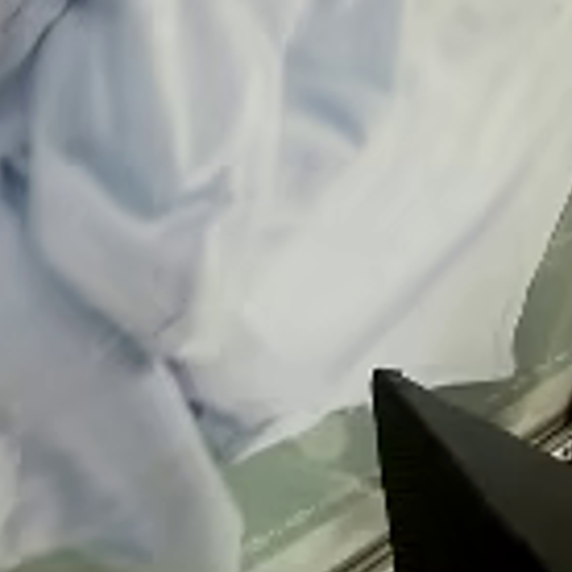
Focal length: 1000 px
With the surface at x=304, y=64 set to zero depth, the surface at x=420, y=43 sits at 55 mm.
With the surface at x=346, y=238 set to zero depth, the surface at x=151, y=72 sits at -131 mm.
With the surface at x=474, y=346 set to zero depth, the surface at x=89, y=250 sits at -281 mm.
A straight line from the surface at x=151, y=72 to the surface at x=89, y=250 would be 59 mm long.
